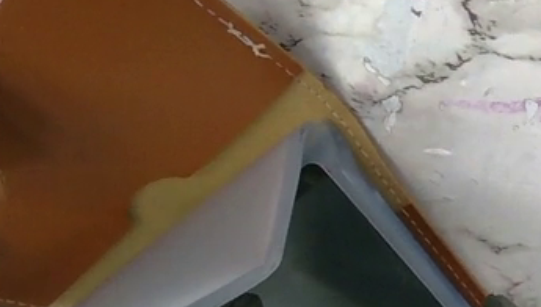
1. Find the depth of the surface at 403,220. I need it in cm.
Looks like 16.4 cm.
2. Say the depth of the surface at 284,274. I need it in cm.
Roughly 17.1 cm.
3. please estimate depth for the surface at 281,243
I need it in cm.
13.8 cm, roughly.
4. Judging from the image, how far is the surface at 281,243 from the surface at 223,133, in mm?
Looks like 39 mm.
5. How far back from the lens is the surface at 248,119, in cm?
Around 16.5 cm.
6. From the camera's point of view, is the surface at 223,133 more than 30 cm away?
no
